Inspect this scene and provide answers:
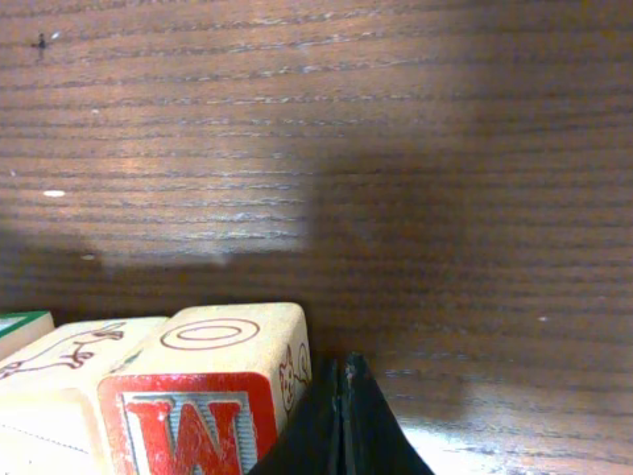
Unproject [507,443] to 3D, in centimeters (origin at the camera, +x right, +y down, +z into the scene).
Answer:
(4.2, 4.5, 9.2)

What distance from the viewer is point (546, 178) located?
0.085 m

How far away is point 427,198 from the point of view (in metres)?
0.090

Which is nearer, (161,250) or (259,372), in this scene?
(259,372)

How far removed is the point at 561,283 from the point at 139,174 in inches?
3.81

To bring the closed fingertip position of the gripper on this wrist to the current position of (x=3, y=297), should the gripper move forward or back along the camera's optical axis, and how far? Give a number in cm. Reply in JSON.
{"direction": "forward", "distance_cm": 1.8}

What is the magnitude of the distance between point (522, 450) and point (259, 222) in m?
0.077

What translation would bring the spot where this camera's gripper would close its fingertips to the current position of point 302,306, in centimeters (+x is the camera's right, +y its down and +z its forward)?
(-0.6, -1.9, 0.3)

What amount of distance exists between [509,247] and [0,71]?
0.127m

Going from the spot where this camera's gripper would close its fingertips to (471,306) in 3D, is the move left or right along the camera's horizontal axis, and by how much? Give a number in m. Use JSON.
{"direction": "right", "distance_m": 0.030}

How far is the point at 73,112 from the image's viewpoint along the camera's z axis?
0.340 feet

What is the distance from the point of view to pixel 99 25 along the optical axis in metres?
0.100

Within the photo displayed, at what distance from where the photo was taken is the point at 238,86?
0.312 feet

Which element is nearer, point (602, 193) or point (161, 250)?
point (602, 193)

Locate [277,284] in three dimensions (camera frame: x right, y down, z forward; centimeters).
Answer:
(-0.9, 1.1, 9.8)

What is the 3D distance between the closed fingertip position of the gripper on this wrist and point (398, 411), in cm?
1.6

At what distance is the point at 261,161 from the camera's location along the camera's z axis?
3.78 inches

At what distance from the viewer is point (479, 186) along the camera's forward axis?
0.087 m

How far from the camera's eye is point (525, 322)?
88mm

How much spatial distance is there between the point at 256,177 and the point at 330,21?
0.037 meters

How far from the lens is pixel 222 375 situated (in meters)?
0.072

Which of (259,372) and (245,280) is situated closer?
(259,372)

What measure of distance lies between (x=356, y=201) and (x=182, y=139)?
0.139ft

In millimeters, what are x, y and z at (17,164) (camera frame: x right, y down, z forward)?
(-74, -18, 108)

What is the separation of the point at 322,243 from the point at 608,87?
0.213 feet
